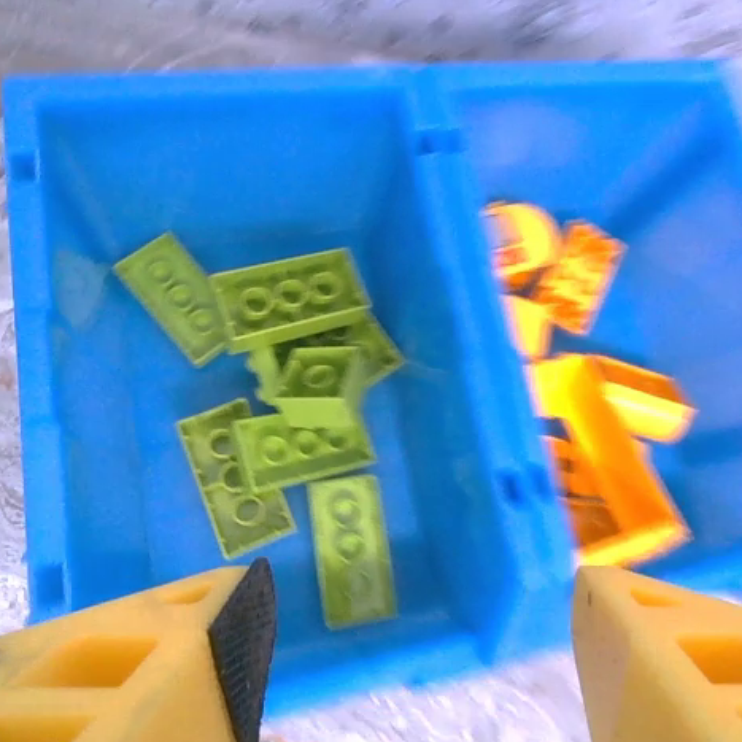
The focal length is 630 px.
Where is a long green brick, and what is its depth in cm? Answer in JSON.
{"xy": [294, 297], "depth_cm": 28.1}
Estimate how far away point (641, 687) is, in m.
0.065
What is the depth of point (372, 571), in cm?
28.7
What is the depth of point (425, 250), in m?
0.244
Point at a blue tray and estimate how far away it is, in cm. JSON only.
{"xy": [266, 166], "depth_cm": 27.2}
